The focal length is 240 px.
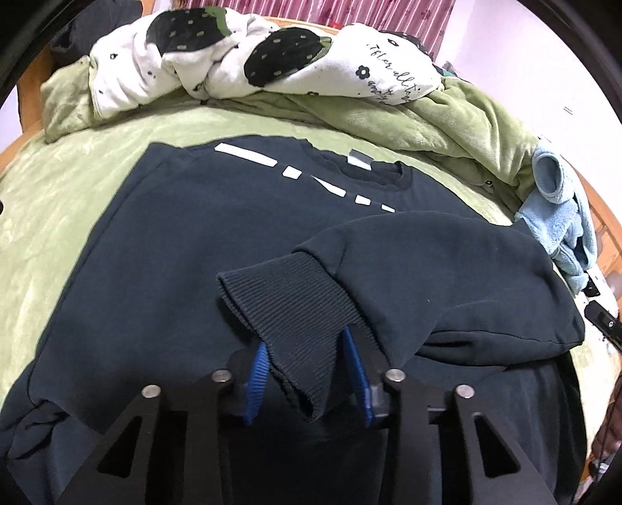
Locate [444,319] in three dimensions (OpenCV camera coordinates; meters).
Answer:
(0.088, 0.031, 0.134)

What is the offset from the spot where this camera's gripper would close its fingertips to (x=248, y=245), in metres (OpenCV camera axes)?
(-0.037, -0.050, 0.019)

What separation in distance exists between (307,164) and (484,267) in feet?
0.688

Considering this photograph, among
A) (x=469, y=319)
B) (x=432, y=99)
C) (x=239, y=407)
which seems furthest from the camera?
(x=432, y=99)

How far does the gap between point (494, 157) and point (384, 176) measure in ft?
1.073

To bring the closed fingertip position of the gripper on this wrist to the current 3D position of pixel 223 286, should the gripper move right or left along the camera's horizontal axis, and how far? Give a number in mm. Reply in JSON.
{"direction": "left", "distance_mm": 39}

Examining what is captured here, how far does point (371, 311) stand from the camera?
119 mm

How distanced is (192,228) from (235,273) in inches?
2.38

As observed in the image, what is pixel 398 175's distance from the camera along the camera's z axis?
0.301m

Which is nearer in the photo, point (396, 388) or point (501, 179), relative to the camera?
point (396, 388)

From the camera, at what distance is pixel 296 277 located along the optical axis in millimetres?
121

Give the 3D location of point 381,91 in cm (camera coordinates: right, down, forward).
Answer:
(12.9, -31.1, 31.4)

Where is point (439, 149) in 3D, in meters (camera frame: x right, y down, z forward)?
(0.268, -0.245, 0.385)

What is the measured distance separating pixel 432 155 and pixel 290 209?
1.474ft

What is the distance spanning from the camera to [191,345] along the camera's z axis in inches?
4.10

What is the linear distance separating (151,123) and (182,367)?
15.56 inches

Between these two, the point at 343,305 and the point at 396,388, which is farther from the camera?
the point at 343,305

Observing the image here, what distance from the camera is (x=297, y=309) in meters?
0.111

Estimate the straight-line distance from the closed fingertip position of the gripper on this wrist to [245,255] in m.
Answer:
0.060

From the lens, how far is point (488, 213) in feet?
1.225

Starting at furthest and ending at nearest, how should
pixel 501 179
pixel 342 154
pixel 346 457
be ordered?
pixel 501 179 → pixel 342 154 → pixel 346 457

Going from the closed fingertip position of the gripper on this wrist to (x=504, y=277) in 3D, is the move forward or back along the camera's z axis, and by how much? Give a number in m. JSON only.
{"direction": "forward", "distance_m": 0.034}

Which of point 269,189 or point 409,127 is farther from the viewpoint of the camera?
point 409,127

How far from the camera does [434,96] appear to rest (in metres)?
0.340

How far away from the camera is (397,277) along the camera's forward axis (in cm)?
13.7

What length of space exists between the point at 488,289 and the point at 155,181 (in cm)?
29.1

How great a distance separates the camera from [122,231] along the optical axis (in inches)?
4.92
